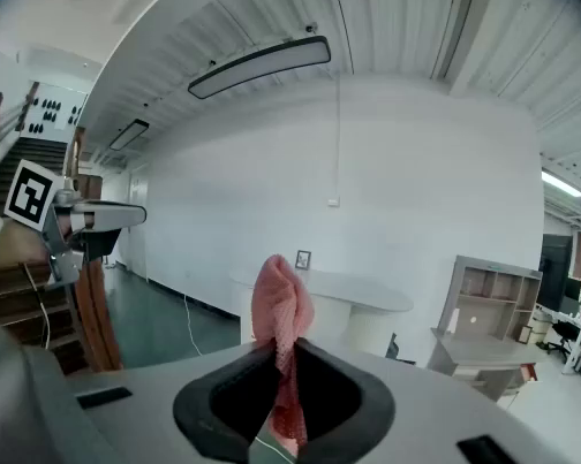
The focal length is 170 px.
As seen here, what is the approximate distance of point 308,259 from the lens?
145.5cm

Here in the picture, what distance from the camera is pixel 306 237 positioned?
4.883ft

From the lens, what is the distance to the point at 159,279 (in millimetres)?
2323

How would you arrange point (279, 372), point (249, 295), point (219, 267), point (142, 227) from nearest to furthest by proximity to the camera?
1. point (279, 372)
2. point (249, 295)
3. point (219, 267)
4. point (142, 227)

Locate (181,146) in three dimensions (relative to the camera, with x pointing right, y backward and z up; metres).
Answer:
(-1.547, -2.170, 1.266)

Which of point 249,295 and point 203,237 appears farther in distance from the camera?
point 203,237

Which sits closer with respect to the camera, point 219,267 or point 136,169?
point 219,267

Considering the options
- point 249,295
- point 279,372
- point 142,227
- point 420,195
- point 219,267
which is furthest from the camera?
point 142,227

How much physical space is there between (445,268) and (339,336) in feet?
3.497

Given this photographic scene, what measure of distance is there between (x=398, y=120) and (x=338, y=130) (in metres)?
0.525

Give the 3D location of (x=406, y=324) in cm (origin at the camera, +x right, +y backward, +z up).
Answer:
(95.9, -114.9, -73.0)

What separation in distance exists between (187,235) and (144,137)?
231.8cm

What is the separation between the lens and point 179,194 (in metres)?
2.132

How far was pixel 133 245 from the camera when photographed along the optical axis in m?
2.711

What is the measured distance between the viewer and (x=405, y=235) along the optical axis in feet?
3.948

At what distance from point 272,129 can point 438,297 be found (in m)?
2.118

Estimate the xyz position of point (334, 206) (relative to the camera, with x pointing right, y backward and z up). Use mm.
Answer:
(364, -1411, 212)

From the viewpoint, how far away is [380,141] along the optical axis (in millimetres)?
1288

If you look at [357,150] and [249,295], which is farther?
[357,150]

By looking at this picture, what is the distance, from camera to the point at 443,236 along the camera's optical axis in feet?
3.583

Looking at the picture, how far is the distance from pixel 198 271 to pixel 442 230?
8.221 feet

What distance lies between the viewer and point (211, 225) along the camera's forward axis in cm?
188.7

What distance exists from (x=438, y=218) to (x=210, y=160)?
2.358m
